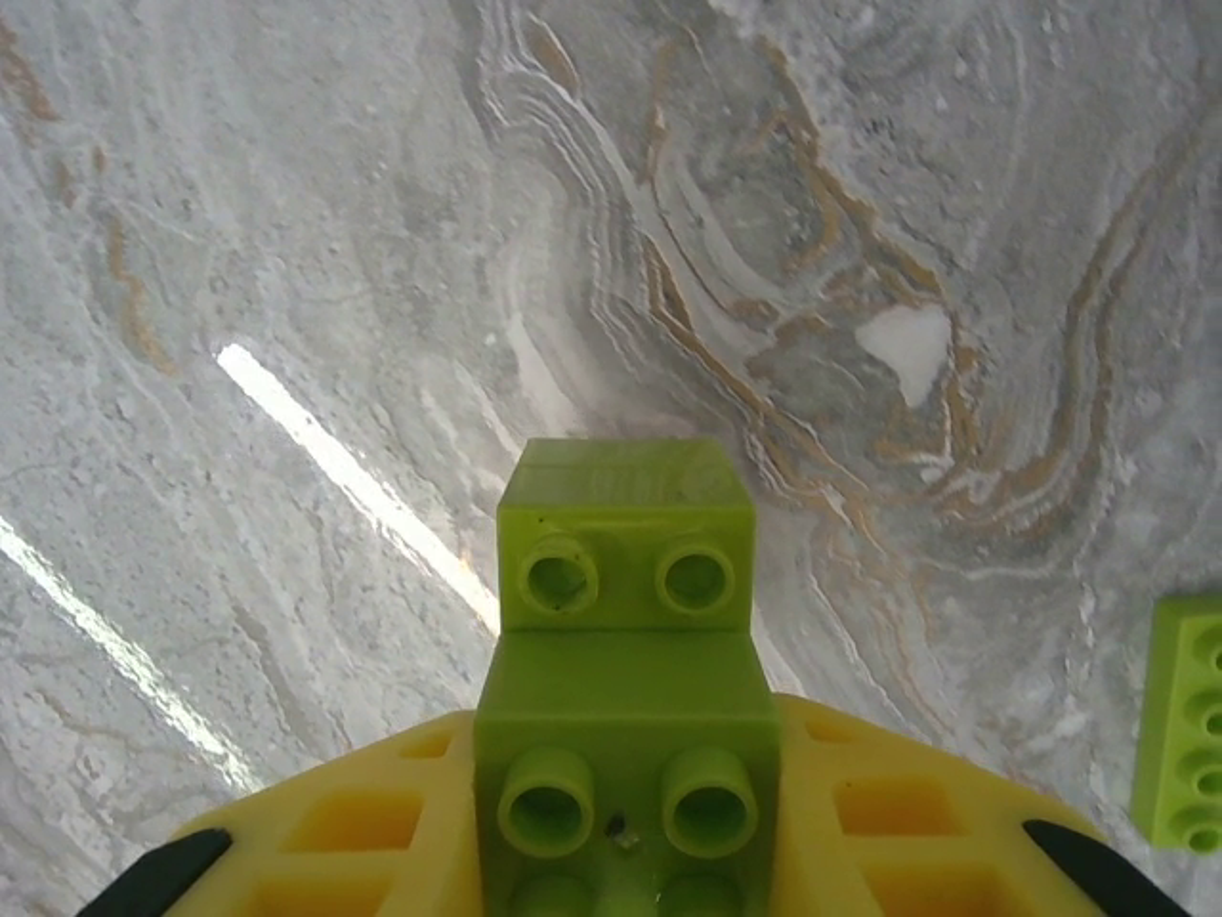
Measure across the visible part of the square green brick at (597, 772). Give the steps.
Physical size ≈ 3.0 cm
Edges: (476, 772), (778, 772)
Size in the image = 778 - 476 = 302 px
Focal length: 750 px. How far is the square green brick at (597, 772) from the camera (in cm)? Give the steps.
Distance from the camera = focal length × physical size / size in the image = 750 × 3.0 / 302 = 7.5 cm
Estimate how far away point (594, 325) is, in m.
0.159
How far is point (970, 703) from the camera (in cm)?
18.1
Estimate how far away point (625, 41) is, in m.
0.144
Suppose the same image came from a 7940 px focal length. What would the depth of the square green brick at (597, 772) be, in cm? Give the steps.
Distance from the camera = focal length × physical size / size in the image = 7940 × 3.0 / 302 = 78.9 cm
